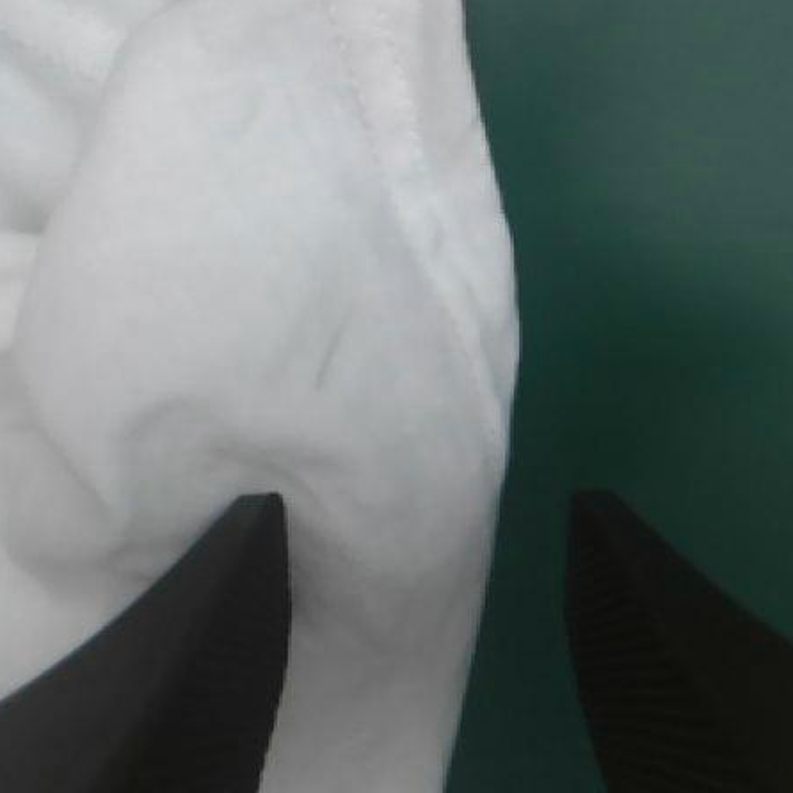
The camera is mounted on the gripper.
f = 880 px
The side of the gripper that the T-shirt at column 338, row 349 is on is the left.
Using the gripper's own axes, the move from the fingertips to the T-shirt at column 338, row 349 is 0.5 inches to the left, 1.0 inches up and 0.6 inches forward.
